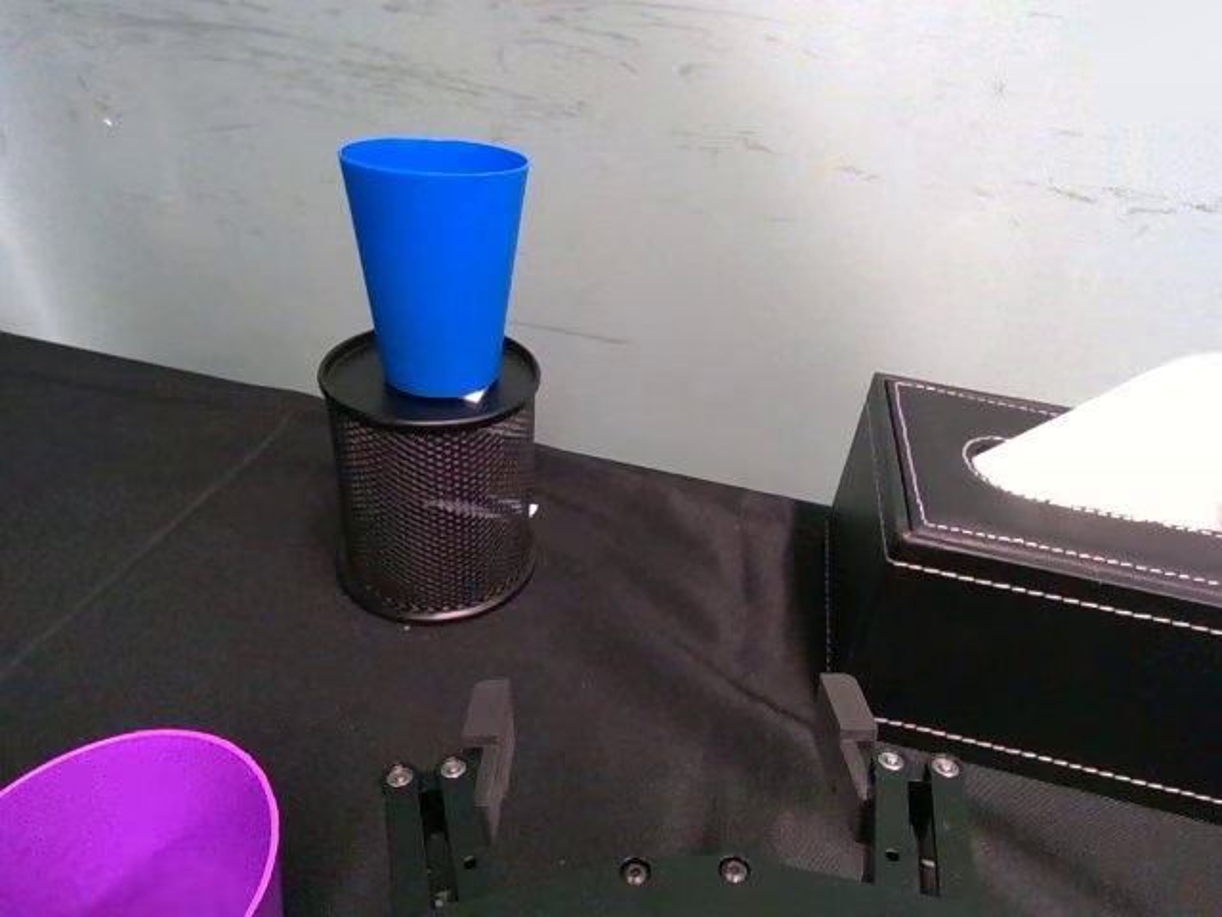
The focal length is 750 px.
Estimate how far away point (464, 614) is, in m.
0.31
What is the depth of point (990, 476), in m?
0.28
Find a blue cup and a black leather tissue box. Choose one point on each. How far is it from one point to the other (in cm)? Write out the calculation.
Blue cup: pixel (434, 205), depth ~ 22.7 cm
Black leather tissue box: pixel (1020, 635), depth ~ 24.2 cm
Offset in the image plane ~ 22.9 cm
Depth offset = 24.2 - 22.7 = 1.5 cm
Total distance = sqrt(offset in the image plane**2 + depth offset**2) = sqrt(22.9**2 + 1.5**2) = 22.9 cm
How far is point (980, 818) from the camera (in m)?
0.26
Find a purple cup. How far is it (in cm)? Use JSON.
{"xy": [155, 822], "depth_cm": 17.8}
